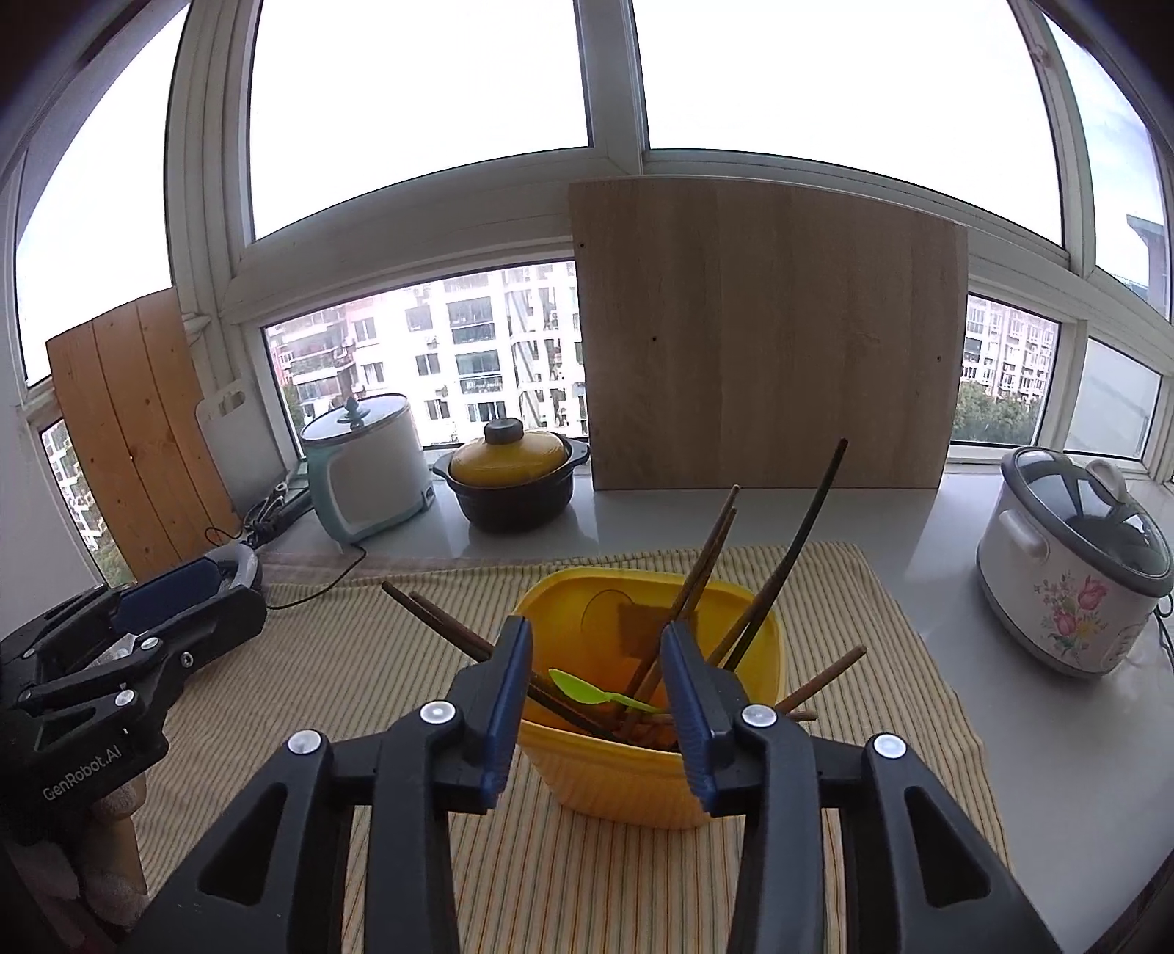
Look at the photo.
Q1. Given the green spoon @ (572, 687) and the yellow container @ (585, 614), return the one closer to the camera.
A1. the green spoon

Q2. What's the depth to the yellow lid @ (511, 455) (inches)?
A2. about 20.7 inches

